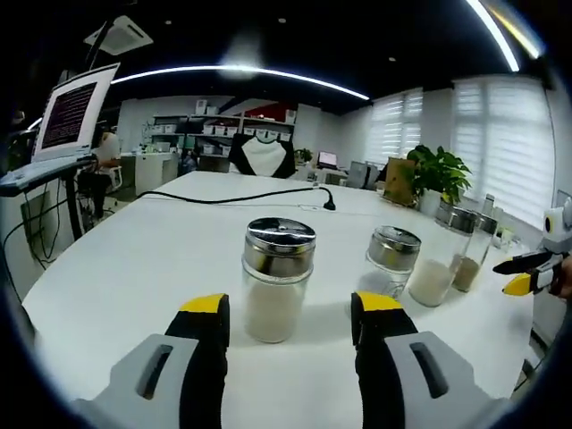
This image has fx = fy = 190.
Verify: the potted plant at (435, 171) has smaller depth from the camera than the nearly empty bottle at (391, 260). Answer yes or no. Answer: No.
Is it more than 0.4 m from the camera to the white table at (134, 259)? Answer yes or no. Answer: No.
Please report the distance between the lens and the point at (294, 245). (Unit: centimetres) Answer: 9.9 cm.
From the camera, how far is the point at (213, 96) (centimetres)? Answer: 405.1 cm.
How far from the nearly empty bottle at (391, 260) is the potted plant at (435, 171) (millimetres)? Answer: 863 mm.
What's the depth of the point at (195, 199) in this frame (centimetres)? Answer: 41.5 cm.
